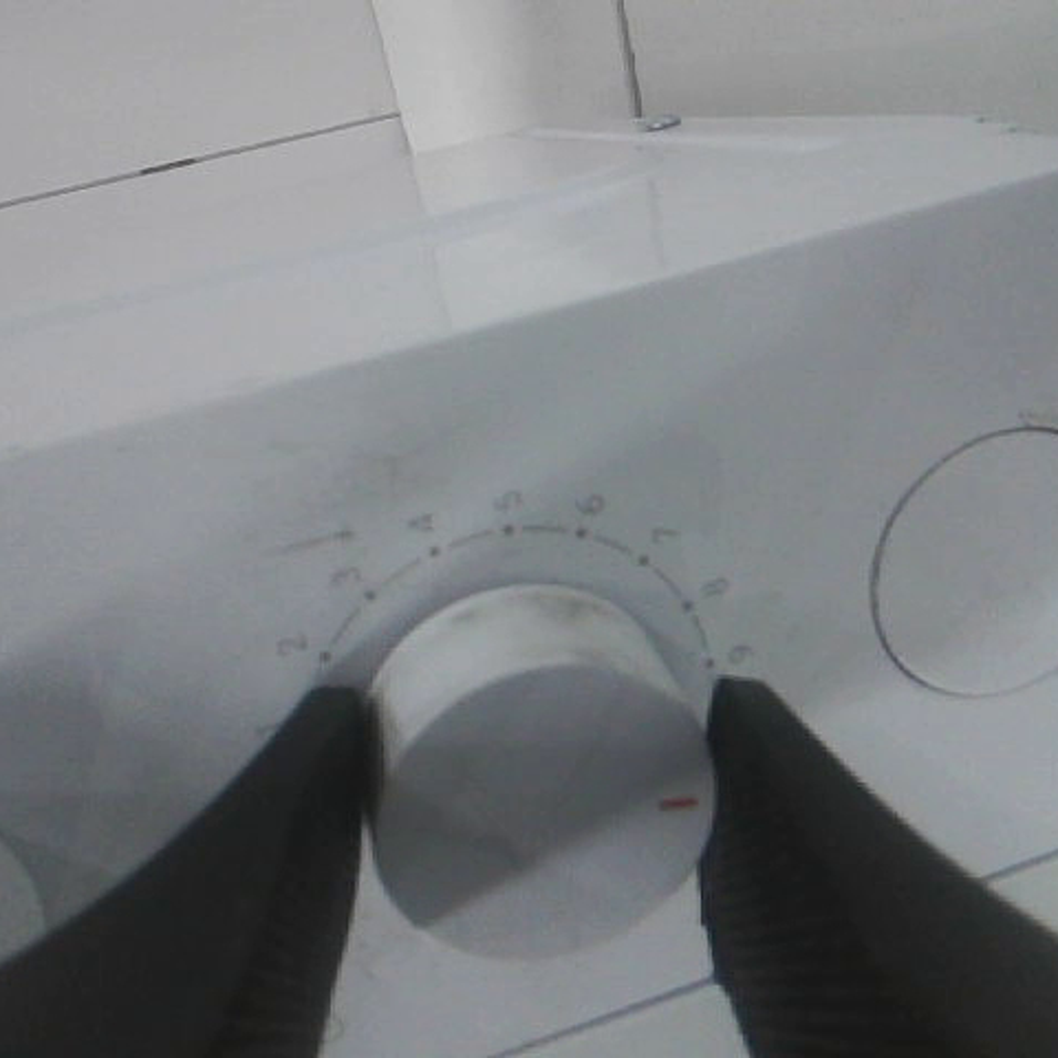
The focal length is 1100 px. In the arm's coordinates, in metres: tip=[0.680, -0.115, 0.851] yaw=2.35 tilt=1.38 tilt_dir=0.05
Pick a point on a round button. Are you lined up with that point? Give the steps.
Round button: at (1001, 563)
Spot straight below the gripper: (524, 772)
Gap right in the image ≈ -0.008 m (measured in the arm's xy plane; from this camera angle, the point appears right of the landing spot)
Gap up in the image ≈ -0.004 m
Image right, in the arm's axes = (cos(yaw), sin(yaw)) = (cos(2.35), sin(2.35)) = (-0.703, 0.711)
Image up, in the arm's axes = (-sin(yaw), cos(yaw)) = (-0.711, -0.703)
Move = gap right × image right + gap up × image up = -0.008 × (-0.703, 0.711) + (-0.004) × (-0.711, -0.703) = (0.008, -0.003) m
Goal = tip + move = (0.680, -0.115) + (0.008, -0.003) = (0.688, -0.118) m
Distance to move = √(0.008² + (-0.003)²) = 0.009 m
Lined up (within 0.02 m)? 0.009 < 0.02, so yes
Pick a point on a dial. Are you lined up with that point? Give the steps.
Dial: at (527, 772)
Spot straight below the gripper: (524, 772)
Gap right in the image ≈ 0.001 m
Gap up in the image ≈ 0.013 m
Image right, in the arm's axes = (cos(yaw), sin(yaw)) = (cos(2.35), sin(2.35)) = (-0.703, 0.711)
Image up, in the arm's axes = (-sin(yaw), cos(yaw)) = (-0.711, -0.703)
Move = gap right × image right + gap up × image up = 0.001 × (-0.703, 0.711) + 0.013 × (-0.711, -0.703) = (-0.010, -0.008) m
Goal = tip + move = (0.680, -0.115) + (-0.010, -0.008) = (0.670, -0.123) m
Distance to move = √((-0.010)² + (-0.008)²) = 0.013 m
Lined up (within 0.02 m)? 0.013 < 0.02, so yes
